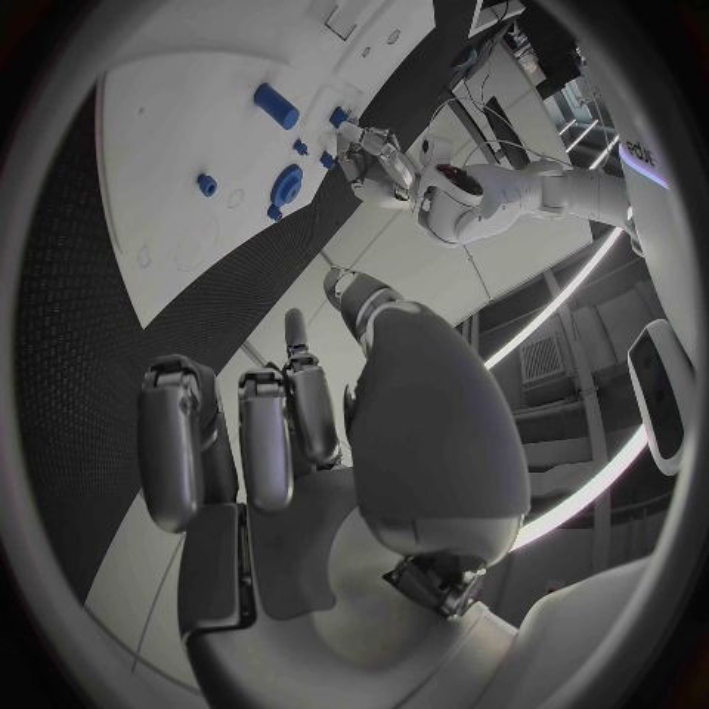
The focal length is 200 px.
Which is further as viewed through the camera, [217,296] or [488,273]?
[488,273]

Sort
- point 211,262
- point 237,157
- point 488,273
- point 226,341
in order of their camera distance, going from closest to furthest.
point 237,157 < point 211,262 < point 226,341 < point 488,273

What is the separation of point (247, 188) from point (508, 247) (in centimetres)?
167.9

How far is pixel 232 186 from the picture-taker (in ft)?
0.557

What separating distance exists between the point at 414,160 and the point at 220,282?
1369mm

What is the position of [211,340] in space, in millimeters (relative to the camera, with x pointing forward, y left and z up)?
(448, 351, 28)

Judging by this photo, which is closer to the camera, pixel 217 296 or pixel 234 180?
pixel 234 180

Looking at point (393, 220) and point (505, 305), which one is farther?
point (505, 305)

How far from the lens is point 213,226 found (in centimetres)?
18.8

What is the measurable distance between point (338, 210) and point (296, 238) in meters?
0.306

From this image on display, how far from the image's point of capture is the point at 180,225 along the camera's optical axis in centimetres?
13.8

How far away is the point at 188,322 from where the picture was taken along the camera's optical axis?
0.932ft

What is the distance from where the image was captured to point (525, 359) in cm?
187.7

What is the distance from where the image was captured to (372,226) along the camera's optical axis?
137.7 centimetres

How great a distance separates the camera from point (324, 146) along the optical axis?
269mm

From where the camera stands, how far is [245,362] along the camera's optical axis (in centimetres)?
113.4

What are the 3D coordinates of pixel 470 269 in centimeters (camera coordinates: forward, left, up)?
(128.9, -92.1, 50.7)

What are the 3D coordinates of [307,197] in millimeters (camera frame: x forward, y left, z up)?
(384, 87, 276)

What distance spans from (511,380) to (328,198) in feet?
10.007

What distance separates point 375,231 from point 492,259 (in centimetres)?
90.8

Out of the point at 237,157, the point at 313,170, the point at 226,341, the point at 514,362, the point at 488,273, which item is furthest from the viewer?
the point at 514,362

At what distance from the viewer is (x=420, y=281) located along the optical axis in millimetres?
1409

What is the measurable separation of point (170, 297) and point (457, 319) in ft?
5.392
